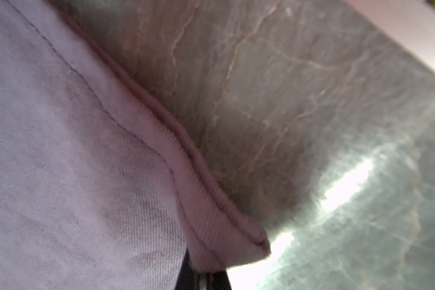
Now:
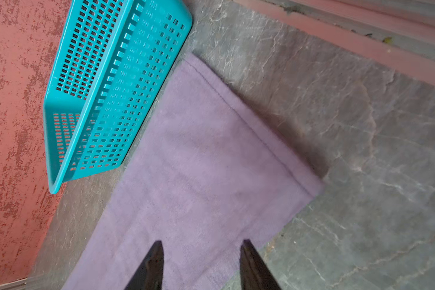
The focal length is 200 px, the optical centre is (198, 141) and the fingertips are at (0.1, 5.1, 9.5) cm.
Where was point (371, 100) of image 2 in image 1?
[423, 181]
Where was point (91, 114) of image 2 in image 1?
out of view
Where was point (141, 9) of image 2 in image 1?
out of view
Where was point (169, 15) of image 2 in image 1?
out of view
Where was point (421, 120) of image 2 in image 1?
out of view
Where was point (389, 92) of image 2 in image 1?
out of view
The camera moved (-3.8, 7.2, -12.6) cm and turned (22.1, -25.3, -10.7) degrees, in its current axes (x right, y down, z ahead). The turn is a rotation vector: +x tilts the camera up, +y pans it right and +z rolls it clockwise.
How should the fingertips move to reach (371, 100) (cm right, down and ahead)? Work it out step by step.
Match in image 1: (423, 181)
Lens distortion: small
With the camera's turn undone = (423, 181) rotated by (-22.1, 25.3, 10.7) degrees = (1204, 663)
Disparity in x = 1204 - 371 = 833 px
Pixels from centre = 1204 - 198 = 1006 px
Depth = (focal length × move right - pixels from centre × move ahead) / disparity = (200 × (-3.8) - 1006 × (-12.6)) / 833 = (-760 - (-12675.6)) / 833 = 11915.6 / 833 = 14.3 cm
Right of the camera ≈ 12.4 cm
Down from the camera ≈ -2.7 cm
From the fingertips = (right, down, depth) - fingertips = (12.4, -2.7, 14.3) - (0.1, 5.1, 9.5) = (12.3, -7.8, 4.8) cm
Between the fingers? no
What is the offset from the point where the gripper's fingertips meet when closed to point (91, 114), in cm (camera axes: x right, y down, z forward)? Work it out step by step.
Match in image 1: out of view, so can't triangulate
Estimated depth ≈ 26.0 cm
Right of the camera ≈ -14.0 cm
Down from the camera ≈ -3.3 cm
From the fingertips = (right, down, depth) - fingertips = (-14.0, -3.3, 26.0) - (0.1, 5.1, 9.5) = (-14.1, -8.4, 16.5) cm
Between the fingers? no
